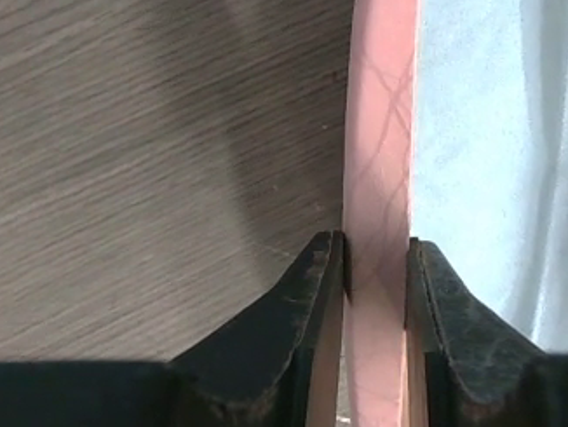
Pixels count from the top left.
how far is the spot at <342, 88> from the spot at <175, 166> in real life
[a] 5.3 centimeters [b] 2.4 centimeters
a
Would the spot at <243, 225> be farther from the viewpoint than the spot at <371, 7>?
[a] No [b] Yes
b
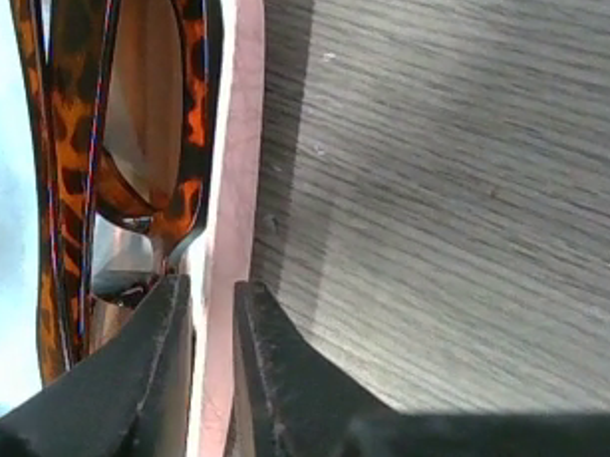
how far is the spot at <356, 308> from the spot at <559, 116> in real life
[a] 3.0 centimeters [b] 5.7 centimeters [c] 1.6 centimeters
b
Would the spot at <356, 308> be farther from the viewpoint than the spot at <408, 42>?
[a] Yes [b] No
a
